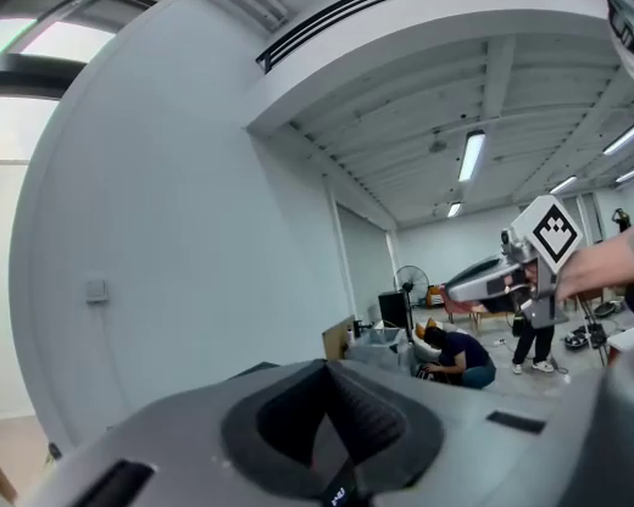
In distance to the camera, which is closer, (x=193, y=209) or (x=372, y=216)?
(x=193, y=209)

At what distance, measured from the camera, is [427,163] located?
2.382 metres

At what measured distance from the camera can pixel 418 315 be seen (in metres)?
4.172

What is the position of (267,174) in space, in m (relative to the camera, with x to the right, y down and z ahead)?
(-0.369, -0.592, 1.322)

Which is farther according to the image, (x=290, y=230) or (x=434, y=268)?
(x=434, y=268)

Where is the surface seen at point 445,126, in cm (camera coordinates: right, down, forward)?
(140.1, -146.7, 159.2)

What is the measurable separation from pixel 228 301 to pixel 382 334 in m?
1.526

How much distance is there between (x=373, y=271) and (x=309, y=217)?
2.151 m

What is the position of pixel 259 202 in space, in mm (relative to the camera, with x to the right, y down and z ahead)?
(-387, -342, 1200)

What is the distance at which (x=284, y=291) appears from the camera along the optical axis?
1.210m

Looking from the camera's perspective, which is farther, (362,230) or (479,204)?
(479,204)

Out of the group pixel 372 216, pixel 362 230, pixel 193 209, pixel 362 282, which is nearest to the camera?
pixel 193 209

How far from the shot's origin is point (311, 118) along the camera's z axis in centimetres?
151.0

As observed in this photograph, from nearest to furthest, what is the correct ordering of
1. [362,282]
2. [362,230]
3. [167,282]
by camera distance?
[167,282], [362,282], [362,230]

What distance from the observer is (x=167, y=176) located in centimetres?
73.2

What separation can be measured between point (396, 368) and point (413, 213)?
14.786 ft

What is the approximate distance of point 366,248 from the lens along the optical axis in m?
3.265

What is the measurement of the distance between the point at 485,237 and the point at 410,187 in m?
3.330

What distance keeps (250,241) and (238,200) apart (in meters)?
0.264

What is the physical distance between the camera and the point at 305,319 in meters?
1.308

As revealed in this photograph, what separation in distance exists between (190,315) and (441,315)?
4.820 meters

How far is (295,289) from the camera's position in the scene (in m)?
1.299

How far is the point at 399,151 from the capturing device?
6.847ft
